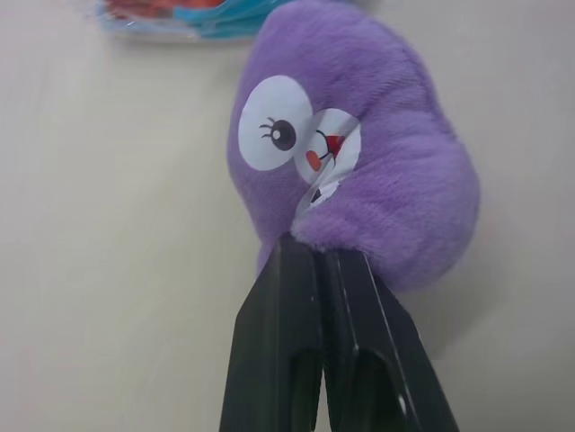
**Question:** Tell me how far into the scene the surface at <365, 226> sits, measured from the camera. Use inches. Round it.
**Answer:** 3

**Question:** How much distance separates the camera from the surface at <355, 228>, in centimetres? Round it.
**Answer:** 8

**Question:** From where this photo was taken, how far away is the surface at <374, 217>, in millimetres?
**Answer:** 81

